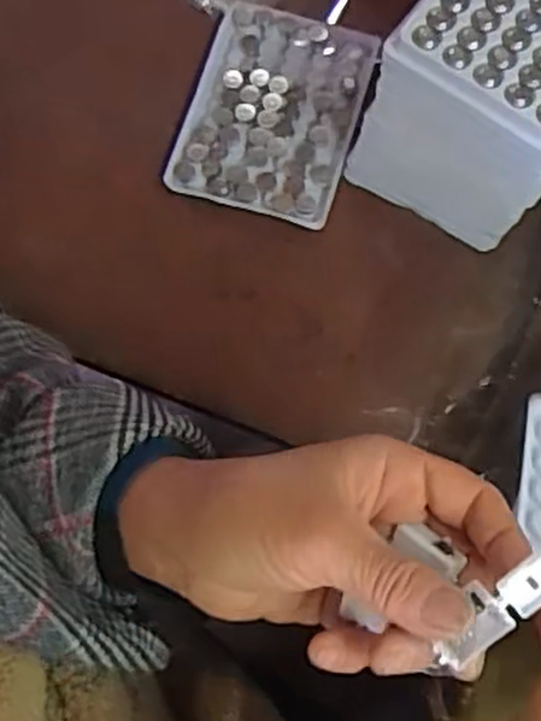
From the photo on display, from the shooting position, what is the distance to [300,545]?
26.8cm

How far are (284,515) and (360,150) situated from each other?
0.809ft

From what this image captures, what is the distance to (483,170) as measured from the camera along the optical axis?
1.295ft

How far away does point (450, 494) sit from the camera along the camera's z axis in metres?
0.293

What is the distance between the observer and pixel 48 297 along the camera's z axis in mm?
463

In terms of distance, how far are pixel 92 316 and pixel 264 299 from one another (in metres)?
0.095

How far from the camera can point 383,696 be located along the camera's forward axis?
1.864 ft

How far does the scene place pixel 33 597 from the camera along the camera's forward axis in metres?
0.282

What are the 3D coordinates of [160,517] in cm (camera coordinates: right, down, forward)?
(-3.8, 5.7, 29.0)

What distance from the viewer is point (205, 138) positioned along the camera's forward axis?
48.0 centimetres

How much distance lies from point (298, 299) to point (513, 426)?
13.4 cm

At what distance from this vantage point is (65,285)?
0.463 m

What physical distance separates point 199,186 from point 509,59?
0.604ft

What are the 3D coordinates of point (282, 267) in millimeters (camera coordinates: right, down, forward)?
(8, -49, 458)

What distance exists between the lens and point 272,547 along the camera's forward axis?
270 millimetres

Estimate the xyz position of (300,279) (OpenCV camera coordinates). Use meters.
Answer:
(0.018, -0.042, 0.454)
